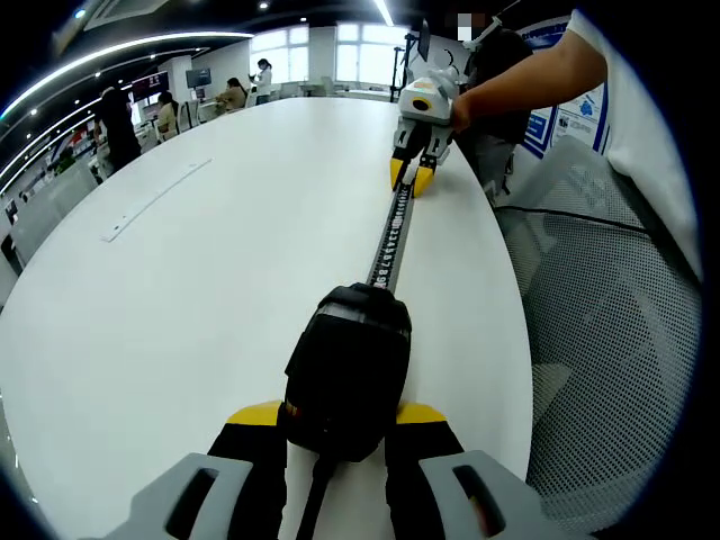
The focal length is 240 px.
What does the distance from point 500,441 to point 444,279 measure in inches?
6.25

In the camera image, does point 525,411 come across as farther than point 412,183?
No

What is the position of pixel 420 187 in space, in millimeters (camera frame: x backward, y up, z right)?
(-311, 141, 104)

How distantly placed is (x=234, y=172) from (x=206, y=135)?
0.52m

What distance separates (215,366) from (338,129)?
0.67m

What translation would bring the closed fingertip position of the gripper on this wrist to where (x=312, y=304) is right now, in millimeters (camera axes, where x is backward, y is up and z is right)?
(-80, 43, -33)

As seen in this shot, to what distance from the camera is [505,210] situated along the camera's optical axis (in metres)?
0.32

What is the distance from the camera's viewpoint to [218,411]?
0.13 meters

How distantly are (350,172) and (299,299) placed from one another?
267mm

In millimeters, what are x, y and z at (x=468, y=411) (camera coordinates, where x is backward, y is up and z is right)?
(-141, -92, 88)

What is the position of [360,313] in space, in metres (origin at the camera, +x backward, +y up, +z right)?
(-0.088, -0.010, 0.005)

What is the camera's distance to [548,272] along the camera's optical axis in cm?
21.6

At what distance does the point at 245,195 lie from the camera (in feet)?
1.02

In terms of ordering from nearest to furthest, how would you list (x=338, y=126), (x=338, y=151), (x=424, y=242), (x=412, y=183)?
(x=424, y=242), (x=412, y=183), (x=338, y=151), (x=338, y=126)

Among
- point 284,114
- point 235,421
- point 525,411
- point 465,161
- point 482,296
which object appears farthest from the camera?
point 284,114

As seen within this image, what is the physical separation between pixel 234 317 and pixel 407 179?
0.34 metres

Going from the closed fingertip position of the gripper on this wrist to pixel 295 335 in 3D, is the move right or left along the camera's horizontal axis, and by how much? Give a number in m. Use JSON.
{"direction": "left", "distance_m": 0.043}

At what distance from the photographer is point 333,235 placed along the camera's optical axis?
0.25 metres

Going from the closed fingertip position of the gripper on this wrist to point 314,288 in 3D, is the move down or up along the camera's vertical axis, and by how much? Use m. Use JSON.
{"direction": "up", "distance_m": 0.056}

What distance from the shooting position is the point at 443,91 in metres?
0.23

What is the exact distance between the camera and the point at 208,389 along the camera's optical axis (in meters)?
0.14

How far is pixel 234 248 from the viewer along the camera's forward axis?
236 millimetres

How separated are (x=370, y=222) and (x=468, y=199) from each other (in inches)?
7.86

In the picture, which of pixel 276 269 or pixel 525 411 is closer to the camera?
pixel 525 411

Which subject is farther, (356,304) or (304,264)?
(304,264)

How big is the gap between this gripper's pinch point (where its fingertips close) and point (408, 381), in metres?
0.06

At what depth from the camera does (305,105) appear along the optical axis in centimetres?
100.8
